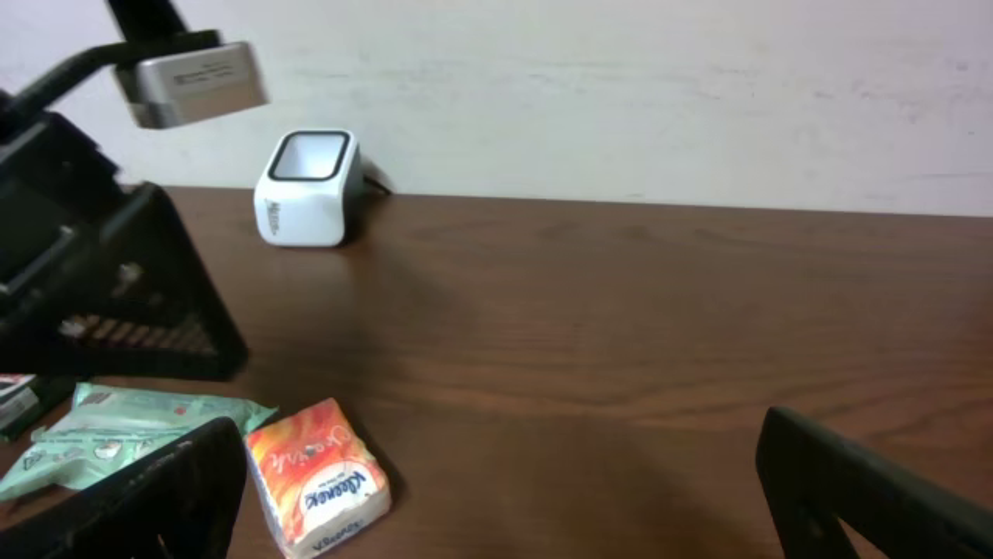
1. How should I move — left/right, up/down — so the gripper aims at the orange packet? Answer in a sentence.
For a straight-on approach to the orange packet, shift the end effector 0.084 meters left and 0.116 meters down.
2. Would a move to the left bring the gripper in line with the mint-green pouch? Answer yes or no.
Yes.
3. How much does the wrist need to advance for the fingertips to be even with the orange packet? Answer in a sentence.
Ignoring sideways offset, the orange packet is ahead of the fingertips along the gripper's pointing direction by 0.108 meters.
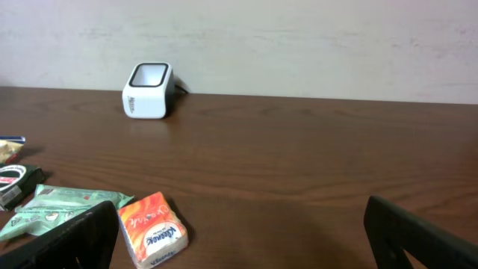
4. How should I move — left/right, up/down — so the gripper aims at the orange packet? Answer in a sentence.
For a straight-on approach to the orange packet, shift the end effector 0.081 meters left and 0.117 meters down.
5. Would a move to the left bring the gripper in line with the mint-green pouch? Answer yes or no.
Yes.
6. How much does the wrist need to advance for the fingertips to be even with the orange packet? Answer in a sentence.
Ignoring sideways offset, the orange packet is ahead of the fingertips along the gripper's pointing direction by 0.103 meters.
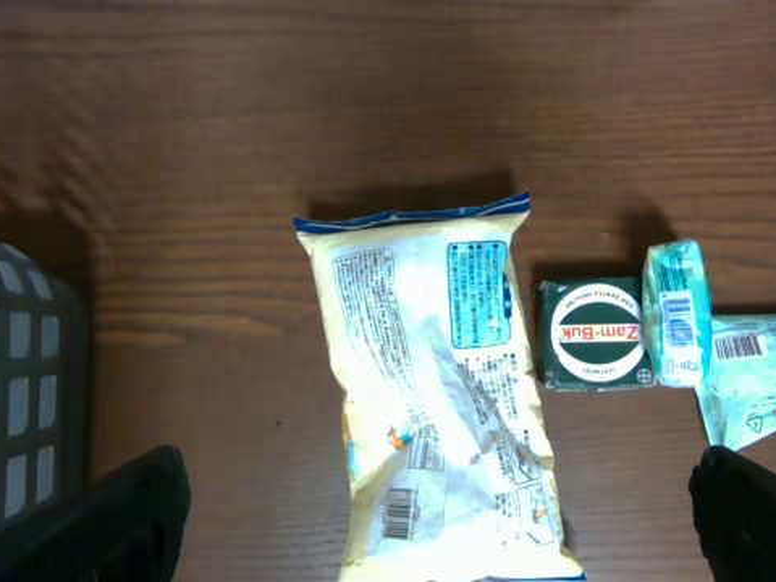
7. Would a move to the left bring the gripper in line with the green Zam-Buk box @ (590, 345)? Answer yes or no.
No.
8. How much does the wrist need to advance for the fingertips to be even with the green Zam-Buk box? Answer in a sentence.
Ignoring sideways offset, the green Zam-Buk box is ahead of the fingertips along the gripper's pointing direction by 0.183 meters.
